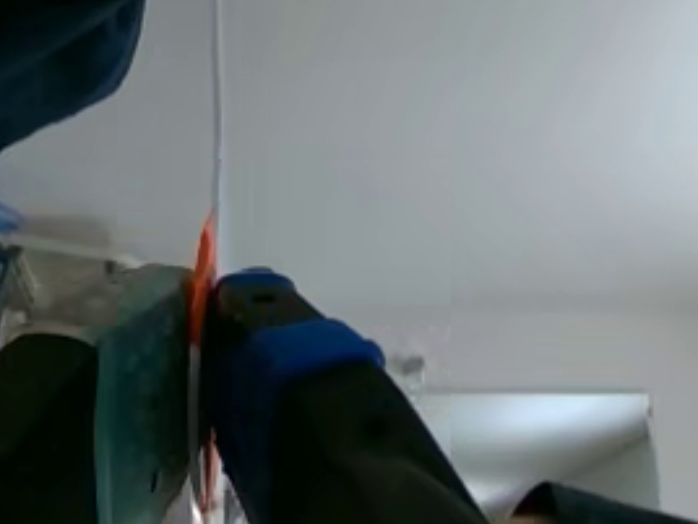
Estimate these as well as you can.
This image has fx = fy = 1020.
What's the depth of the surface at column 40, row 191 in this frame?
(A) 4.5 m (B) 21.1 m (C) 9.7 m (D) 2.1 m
D
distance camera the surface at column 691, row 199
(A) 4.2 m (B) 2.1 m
B
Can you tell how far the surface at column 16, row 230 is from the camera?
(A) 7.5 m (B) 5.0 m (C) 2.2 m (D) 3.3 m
C
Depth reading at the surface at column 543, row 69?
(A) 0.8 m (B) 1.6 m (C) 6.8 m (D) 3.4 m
B
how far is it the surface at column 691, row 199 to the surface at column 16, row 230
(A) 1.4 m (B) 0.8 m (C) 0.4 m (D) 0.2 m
A
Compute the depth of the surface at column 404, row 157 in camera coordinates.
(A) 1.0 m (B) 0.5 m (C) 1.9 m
C
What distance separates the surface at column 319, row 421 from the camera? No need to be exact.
0.1 m
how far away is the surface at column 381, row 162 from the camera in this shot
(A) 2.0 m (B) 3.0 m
A
